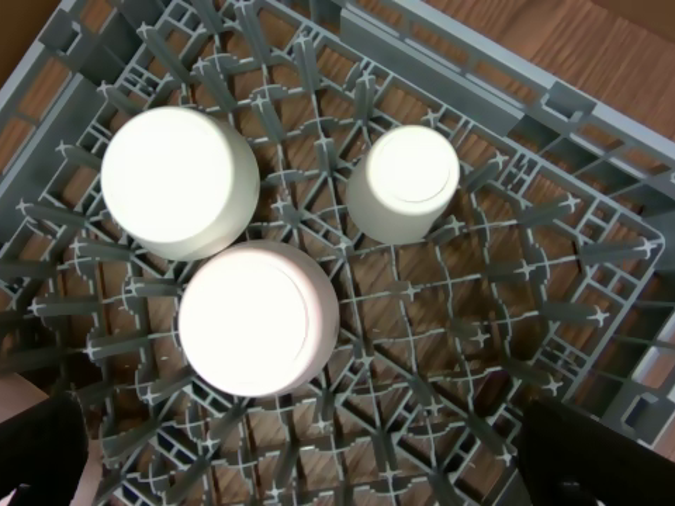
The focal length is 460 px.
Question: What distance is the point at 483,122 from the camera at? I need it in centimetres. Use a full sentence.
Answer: In camera coordinates, the point at 483,122 has a depth of 38.5 cm.

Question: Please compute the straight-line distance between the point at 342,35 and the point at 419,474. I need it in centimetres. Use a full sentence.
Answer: Going straight from the point at 342,35 to the point at 419,474 covers 36.3 cm.

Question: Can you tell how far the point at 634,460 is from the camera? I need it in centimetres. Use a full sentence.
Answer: The point at 634,460 has a depth from the camera of 6.9 cm.

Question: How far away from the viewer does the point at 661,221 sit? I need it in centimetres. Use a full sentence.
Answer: Along the camera's viewing axis, the point at 661,221 is 36.3 cm out.

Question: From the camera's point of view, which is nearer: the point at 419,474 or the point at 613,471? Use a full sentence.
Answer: Checking the point at 419,474 against the point at 613,471, the one with less depth is the point at 613,471.

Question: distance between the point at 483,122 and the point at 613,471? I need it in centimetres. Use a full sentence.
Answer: The actual distance between the point at 483,122 and the point at 613,471 is close to 35.3 cm.

